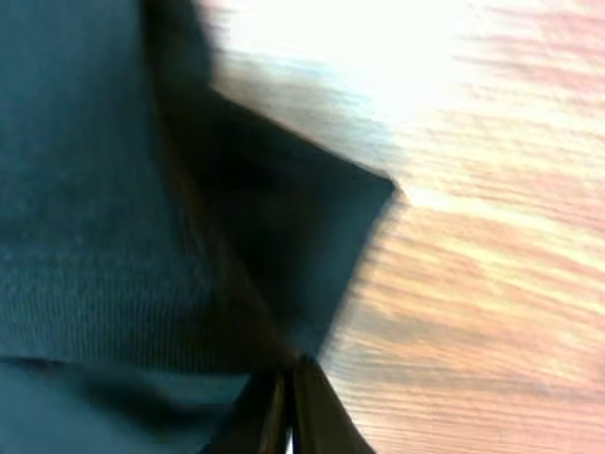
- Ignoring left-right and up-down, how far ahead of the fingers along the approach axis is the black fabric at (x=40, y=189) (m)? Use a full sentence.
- The black fabric at (x=40, y=189) lies ahead of the gripper tips, along the gripper axis, by 0.067 m.
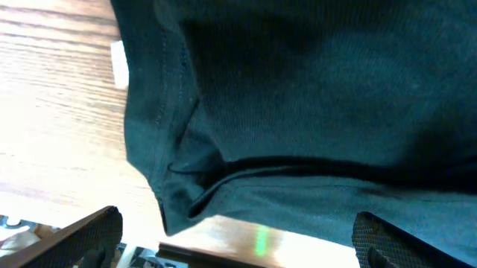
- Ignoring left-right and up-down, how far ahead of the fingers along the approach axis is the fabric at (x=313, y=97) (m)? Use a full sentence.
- The fabric at (x=313, y=97) lies ahead of the gripper tips, along the gripper axis, by 0.026 m.
